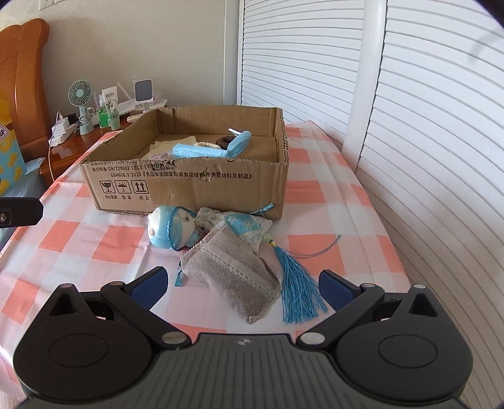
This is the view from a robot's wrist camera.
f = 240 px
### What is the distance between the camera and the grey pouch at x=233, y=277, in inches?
7.6 in

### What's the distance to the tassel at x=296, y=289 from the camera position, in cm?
20.0 cm

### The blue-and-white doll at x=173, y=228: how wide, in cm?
5.4 cm

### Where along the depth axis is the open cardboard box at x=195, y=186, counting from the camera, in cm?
24.4 cm

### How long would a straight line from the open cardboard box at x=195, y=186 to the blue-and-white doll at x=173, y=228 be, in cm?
5.5 cm

